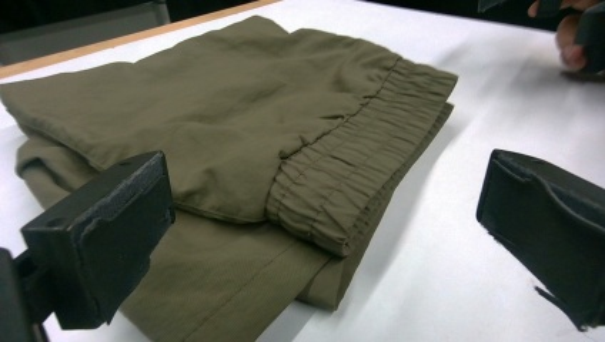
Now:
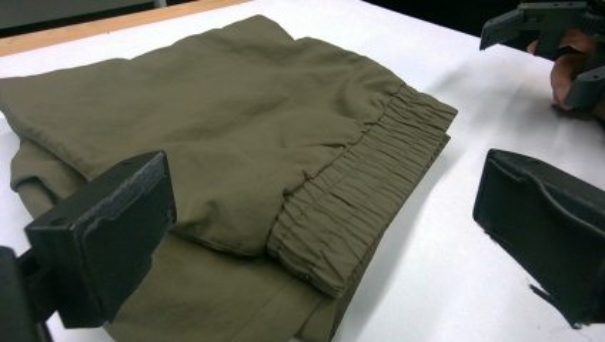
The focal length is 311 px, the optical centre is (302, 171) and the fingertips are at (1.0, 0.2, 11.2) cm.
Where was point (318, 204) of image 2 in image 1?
[317, 164]
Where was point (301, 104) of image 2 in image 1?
[300, 88]
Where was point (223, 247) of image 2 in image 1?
[223, 215]
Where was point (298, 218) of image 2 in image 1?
[297, 178]
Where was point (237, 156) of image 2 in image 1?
[234, 131]
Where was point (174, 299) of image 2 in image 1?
[172, 260]
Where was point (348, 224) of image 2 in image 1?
[348, 180]
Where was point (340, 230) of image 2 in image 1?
[340, 185]
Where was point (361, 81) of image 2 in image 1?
[357, 61]
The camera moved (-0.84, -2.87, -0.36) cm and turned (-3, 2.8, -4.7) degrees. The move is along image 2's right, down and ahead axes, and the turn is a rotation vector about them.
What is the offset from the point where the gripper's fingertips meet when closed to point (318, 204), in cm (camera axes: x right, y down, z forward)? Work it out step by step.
Match in image 1: (317, 164)
Lens distortion: small
With the camera's turn undone = (317, 164) rotated by (3, -2.8, 4.7) degrees = (303, 148)
Disparity in y = 148 - 204 = -56 px
Pixels from centre = 148 - 171 = -23 px
Depth = (focal length * move down - pixels from centre * move ahead) / disparity = (311 * (-2.87) - (-23) * (-0.36)) / (-56) = (-892.57 - 8.28) / (-56) = -900.85 / (-56) = 16.1 cm
Right of the camera = (x - centre x) * depth / focal length = (318 - 302) * 16.1 / 311 = 0.8 cm
Down from the camera = (y - centre y) * depth / focal length = (204 - 171) * 16.1 / 311 = 1.7 cm
From the fingertips = (right, down, depth) - fingertips = (0.8, 1.7, 16.1) - (1.0, 0.2, 11.2) = (-0.2, 1.5, 4.9) cm
Between the fingers? no
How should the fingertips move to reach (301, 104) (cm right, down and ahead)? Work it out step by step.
Match in image 1: (300, 88)
Lens distortion: small
With the camera's turn undone = (300, 88) rotated by (3, -2.8, 4.7) degrees = (292, 70)
Disparity in y = 70 - 104 = -34 px
Pixels from centre = 70 - 171 = -101 px
Depth = (focal length * move down - pixels from centre * move ahead) / disparity = (311 * (-2.87) - (-101) * (-0.36)) / (-34) = (-892.57 - 36.36) / (-34) = -928.93 / (-34) = 27.3 cm
Right of the camera = (x - centre x) * depth / focal length = (301 - 302) * 27.3 / 311 = -0.1 cm
Down from the camera = (y - centre y) * depth / focal length = (104 - 171) * 27.3 / 311 = -5.9 cm
From the fingertips = (right, down, depth) - fingertips = (-0.1, -5.9, 27.3) - (1.0, 0.2, 11.2) = (-1.1, -6.1, 16.1) cm
Between the fingers? no
